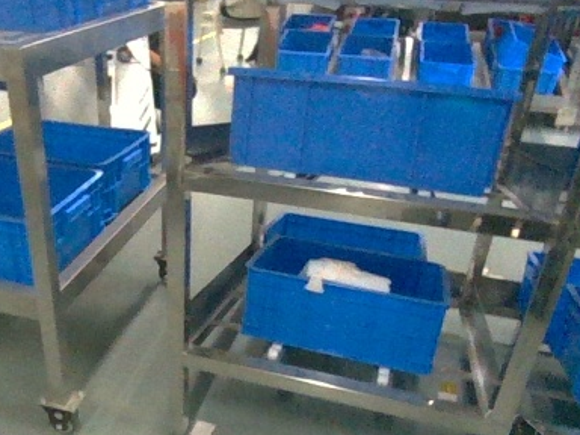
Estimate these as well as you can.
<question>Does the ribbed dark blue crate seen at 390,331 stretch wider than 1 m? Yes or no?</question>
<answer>No</answer>
